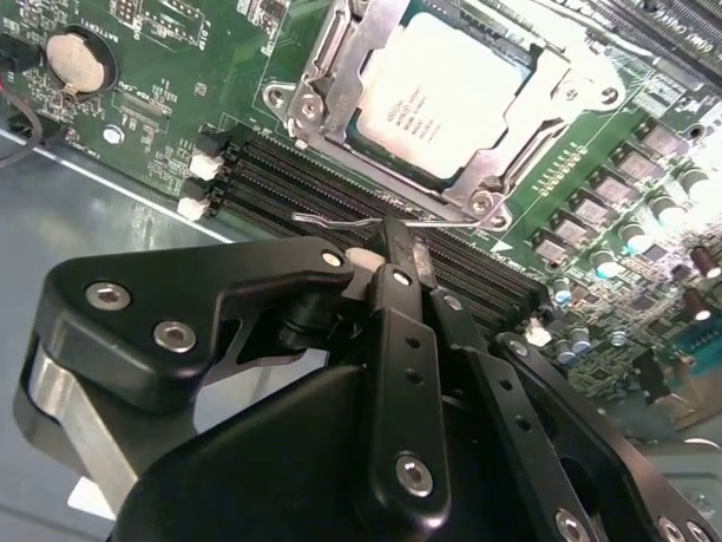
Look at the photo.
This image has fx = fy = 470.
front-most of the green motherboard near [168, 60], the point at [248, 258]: The point at [248, 258]
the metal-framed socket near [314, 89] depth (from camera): 15.6 centimetres
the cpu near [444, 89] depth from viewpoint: 14.7 centimetres
